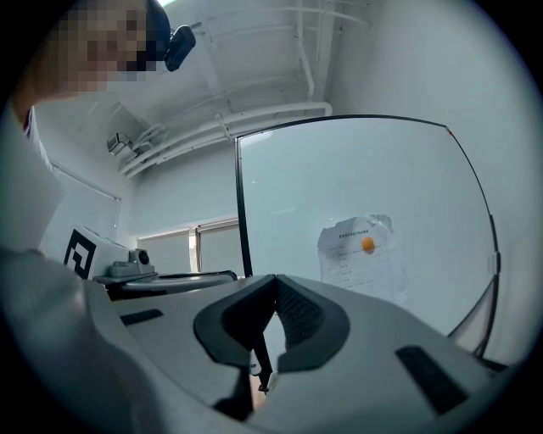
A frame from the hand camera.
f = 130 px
Relative to the camera, pixel 216,163 is deeper than pixel 260,211 by 1.3 metres.
Pixel 327,201 has a depth from the camera of 0.3 metres.
A string stretched from pixel 218,171 to pixel 260,211 would measure 1.5 metres.
The distance between the lens and pixel 293,113 is 1.4 metres.
Pixel 171,153 appears at a camera distance of 1.4 metres.
